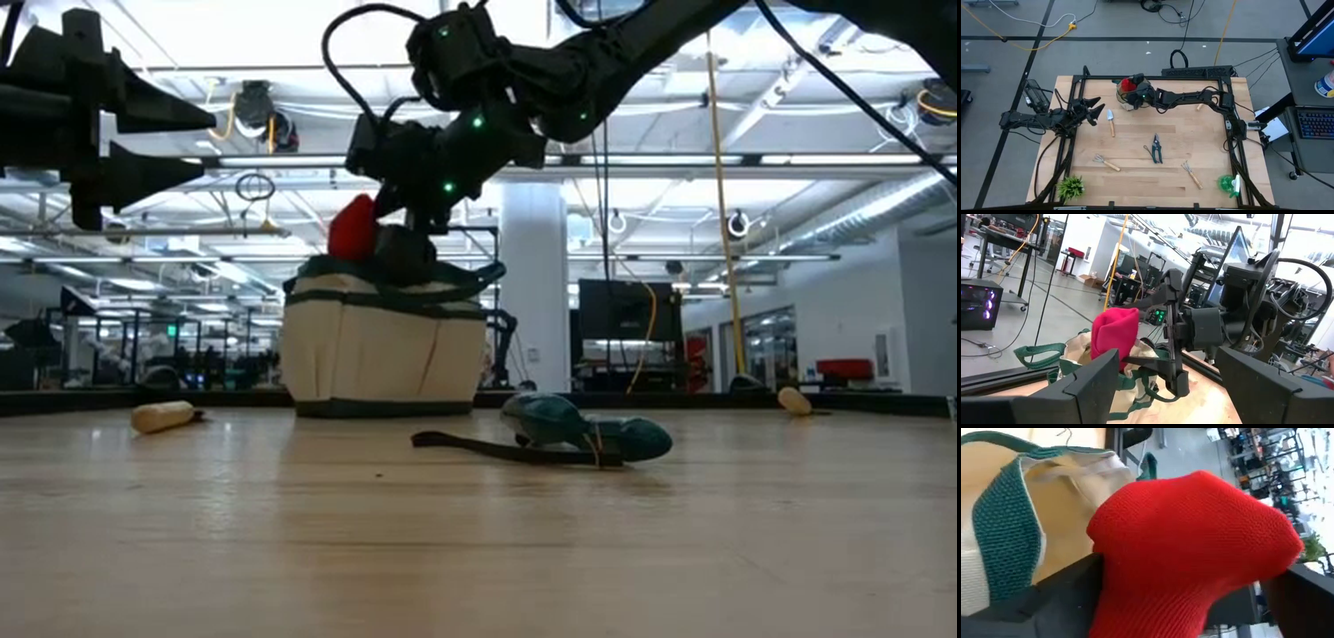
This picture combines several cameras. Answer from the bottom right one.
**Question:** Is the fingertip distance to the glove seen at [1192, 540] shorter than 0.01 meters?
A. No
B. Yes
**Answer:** A

